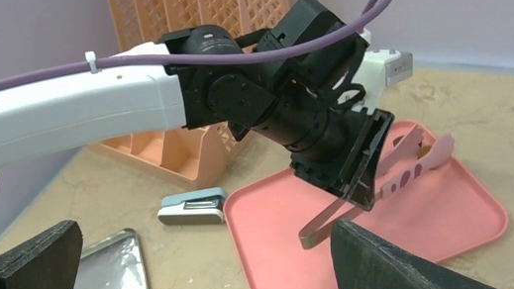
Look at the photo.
Assuming the tweezers near (433, 157) stays put, should the stapler near (193, 207) be carried down or up in the picture to reach it? Answer in JSON.
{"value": "up"}
how far and which way, in camera directions (left/right, up/down, forward/back), is the pink tray near (441, 217) from the stapler near (193, 207)? Answer in centimeters. Count left and up and forward as positive. Answer in JSON.
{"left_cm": -30.1, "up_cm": -0.6, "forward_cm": -12.2}
Considering the gripper fingers open to 7.3 cm, is the stapler near (193, 207) too wide to fit between them? Answer in JSON.
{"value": false}
